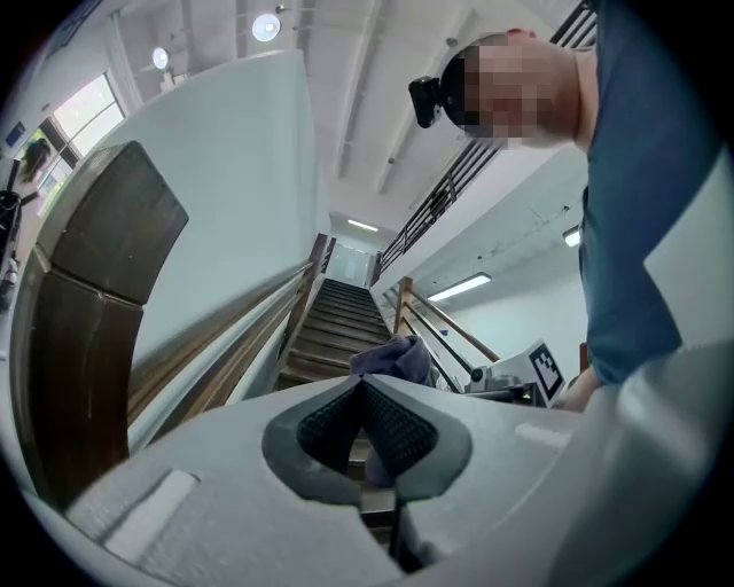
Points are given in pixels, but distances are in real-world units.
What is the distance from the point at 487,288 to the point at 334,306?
98.44 inches

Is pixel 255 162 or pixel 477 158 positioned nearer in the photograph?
pixel 255 162

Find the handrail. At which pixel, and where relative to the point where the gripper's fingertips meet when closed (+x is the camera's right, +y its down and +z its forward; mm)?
[211,328], offset (-442, 48, 271)

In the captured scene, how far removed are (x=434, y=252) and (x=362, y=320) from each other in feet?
4.644

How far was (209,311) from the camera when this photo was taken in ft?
1.494

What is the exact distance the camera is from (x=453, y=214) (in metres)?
1.635

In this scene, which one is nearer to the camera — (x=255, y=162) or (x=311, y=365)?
(x=255, y=162)

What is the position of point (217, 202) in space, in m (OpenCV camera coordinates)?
(-0.438, -0.263, 0.376)

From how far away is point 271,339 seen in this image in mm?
1385

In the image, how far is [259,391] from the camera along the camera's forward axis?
1202 millimetres

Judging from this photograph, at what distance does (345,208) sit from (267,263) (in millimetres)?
5341

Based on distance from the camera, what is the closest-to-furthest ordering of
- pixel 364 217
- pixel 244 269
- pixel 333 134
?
pixel 244 269 < pixel 333 134 < pixel 364 217

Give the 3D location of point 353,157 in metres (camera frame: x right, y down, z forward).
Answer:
(-0.419, -4.108, 4.477)

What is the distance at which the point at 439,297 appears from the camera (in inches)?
108.15

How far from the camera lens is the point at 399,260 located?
9.353 feet

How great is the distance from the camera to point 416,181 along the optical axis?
15.645 feet

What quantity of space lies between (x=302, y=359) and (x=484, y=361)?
2.391 meters

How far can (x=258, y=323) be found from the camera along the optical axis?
0.801 meters
